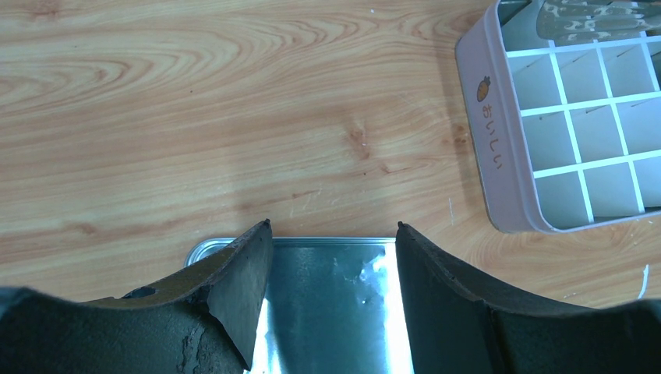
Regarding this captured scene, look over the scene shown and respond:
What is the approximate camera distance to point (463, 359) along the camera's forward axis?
2.88 inches

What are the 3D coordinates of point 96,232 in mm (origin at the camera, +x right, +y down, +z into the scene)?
(-170, 30, 235)

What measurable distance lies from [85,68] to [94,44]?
0.019 metres

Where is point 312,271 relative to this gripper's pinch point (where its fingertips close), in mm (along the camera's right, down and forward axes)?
(-17, 44, 105)

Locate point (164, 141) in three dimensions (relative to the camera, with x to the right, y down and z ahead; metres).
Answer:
(-0.128, -0.036, 0.250)

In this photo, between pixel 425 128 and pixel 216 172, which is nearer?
pixel 216 172

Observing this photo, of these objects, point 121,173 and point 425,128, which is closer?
point 121,173

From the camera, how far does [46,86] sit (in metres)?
0.241

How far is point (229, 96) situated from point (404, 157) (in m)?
0.148

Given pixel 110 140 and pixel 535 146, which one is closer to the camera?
pixel 110 140

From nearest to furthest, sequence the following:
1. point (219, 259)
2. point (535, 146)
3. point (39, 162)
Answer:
point (219, 259) < point (39, 162) < point (535, 146)

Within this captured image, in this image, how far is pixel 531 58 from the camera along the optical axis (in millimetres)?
258

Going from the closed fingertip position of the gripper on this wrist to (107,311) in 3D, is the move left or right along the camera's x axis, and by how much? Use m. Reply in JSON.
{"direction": "left", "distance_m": 0.027}

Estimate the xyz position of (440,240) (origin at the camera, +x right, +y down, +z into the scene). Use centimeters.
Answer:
(8.4, 4.1, 27.5)

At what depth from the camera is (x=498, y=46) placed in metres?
0.243

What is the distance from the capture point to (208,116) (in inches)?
10.12

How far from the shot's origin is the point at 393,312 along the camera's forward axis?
0.851ft

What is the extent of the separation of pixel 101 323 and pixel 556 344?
0.206 ft

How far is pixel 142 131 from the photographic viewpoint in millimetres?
248

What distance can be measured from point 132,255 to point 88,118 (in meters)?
0.106

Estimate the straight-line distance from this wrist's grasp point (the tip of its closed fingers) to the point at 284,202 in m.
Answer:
0.116

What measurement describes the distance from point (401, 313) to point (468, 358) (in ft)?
0.656

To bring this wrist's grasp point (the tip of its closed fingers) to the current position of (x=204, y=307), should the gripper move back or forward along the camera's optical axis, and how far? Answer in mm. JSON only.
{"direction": "back", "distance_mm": 80}

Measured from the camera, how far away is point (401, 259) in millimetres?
138

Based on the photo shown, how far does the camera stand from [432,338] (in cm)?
9.5

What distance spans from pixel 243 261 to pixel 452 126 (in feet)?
0.788

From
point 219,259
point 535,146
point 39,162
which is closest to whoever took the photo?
point 219,259
